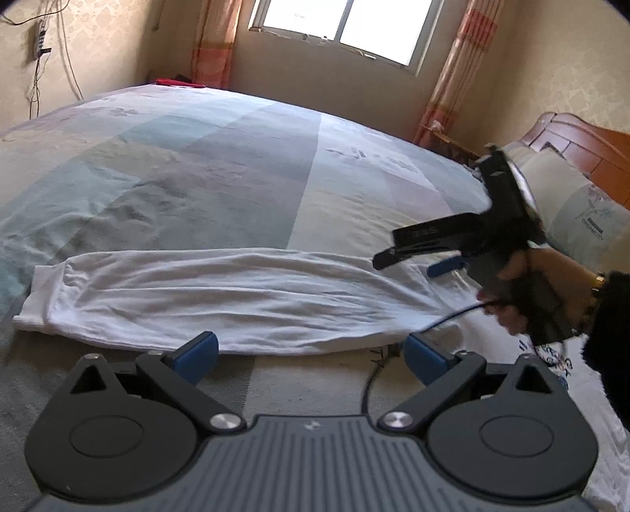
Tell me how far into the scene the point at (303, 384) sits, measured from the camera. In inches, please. roughly 8.2 inches
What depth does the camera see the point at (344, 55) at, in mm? roughly 1900 millimeters
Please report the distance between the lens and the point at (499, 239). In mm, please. roughly 214 millimeters
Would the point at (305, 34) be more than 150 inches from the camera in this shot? no
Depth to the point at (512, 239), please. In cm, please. roughly 20.6 centimeters
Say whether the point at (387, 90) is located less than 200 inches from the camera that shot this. yes
